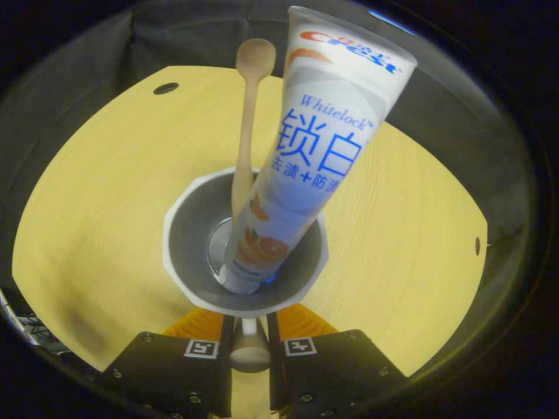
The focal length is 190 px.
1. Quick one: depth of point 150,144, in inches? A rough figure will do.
8 in
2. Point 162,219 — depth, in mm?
185 mm
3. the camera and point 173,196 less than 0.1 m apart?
no
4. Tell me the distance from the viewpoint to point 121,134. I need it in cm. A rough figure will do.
21 cm
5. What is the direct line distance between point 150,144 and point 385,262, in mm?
382 mm
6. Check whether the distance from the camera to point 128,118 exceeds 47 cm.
no
